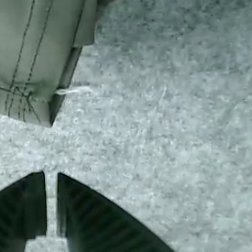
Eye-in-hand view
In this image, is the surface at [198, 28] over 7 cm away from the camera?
yes
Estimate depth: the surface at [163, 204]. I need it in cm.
roughly 20.8 cm
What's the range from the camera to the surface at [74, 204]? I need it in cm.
roughly 11.7 cm
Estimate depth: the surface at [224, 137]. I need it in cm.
roughly 19.6 cm
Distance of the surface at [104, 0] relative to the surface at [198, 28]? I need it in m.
roughly 0.043 m
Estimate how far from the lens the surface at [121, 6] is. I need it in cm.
roughly 17.0 cm
